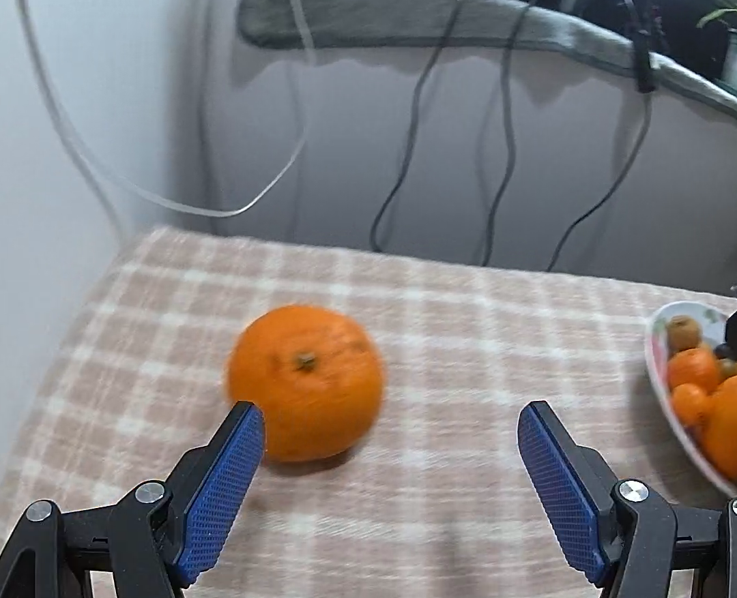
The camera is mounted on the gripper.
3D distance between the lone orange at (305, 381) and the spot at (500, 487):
11.1cm
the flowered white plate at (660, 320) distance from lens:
24.4cm
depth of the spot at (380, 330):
25.3cm
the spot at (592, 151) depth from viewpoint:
41.8cm
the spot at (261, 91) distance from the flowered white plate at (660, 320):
41.6cm
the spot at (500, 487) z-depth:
18.6cm
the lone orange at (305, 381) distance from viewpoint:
16.4cm
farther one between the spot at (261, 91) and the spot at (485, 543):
the spot at (261, 91)
